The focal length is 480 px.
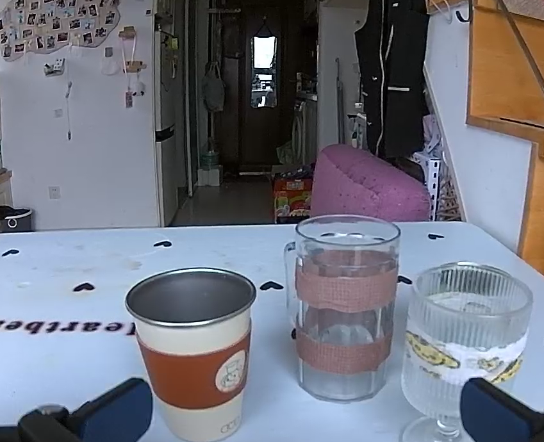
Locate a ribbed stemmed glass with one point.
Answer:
(461, 358)

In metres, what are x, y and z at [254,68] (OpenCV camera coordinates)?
(-0.188, -1.481, 4.464)

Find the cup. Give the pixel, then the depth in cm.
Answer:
[195,351], 26.1 cm

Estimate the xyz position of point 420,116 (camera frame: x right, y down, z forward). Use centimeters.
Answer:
(33.8, -24.5, 104.9)

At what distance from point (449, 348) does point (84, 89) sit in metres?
2.947

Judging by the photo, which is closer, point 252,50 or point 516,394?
point 516,394

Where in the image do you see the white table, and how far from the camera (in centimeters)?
(44, 281), 55.4 centimeters

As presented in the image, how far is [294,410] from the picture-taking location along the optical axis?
0.324 m

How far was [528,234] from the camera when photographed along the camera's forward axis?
596 mm

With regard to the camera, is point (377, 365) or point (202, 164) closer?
point (377, 365)

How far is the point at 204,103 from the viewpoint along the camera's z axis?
4.311m

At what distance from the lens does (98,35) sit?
2.648 meters

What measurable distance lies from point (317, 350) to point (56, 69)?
2940mm

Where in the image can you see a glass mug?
(345,307)

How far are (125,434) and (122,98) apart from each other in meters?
2.914

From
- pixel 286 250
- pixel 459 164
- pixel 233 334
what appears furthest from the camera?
pixel 459 164

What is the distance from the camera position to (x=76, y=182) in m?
2.891

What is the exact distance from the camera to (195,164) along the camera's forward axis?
4.229m

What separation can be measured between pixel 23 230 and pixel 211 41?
8.433 feet

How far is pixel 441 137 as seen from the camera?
912 millimetres

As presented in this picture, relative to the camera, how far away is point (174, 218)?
3.375m
